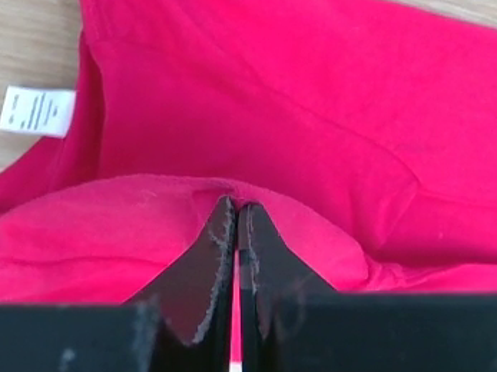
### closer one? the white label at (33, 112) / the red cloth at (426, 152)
The white label.

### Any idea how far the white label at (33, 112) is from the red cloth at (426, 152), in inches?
9.2 in.

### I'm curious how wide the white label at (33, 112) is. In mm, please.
24 mm.

